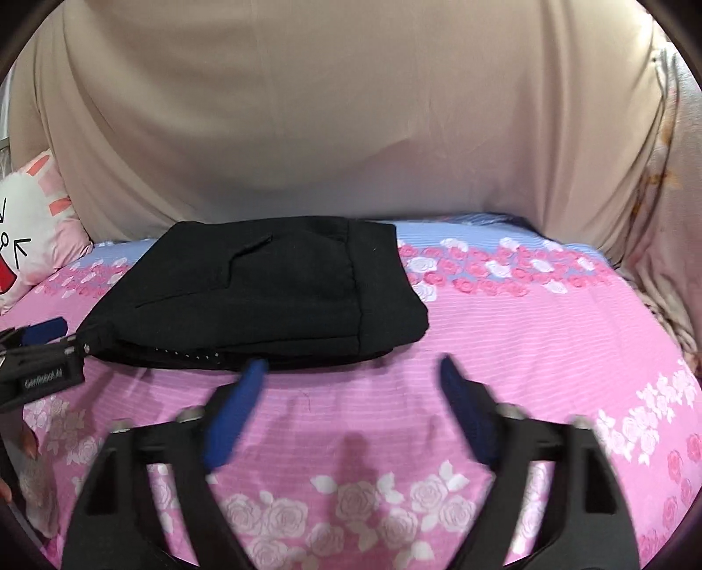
Measured from the camera, the surface at (249, 259) is eight inches away.
Relative to the camera, the surface at (295, 364) sits at a depth of eight inches.
Of the surface at (155, 276) and the surface at (202, 351), the camera is closer to the surface at (202, 351).
The distance from the surface at (316, 401) to the surface at (249, 259) is five inches.
The distance from the camera to the surface at (368, 246) is ten inches.
As for the surface at (279, 136) and the surface at (316, 401), the farther away is the surface at (279, 136).
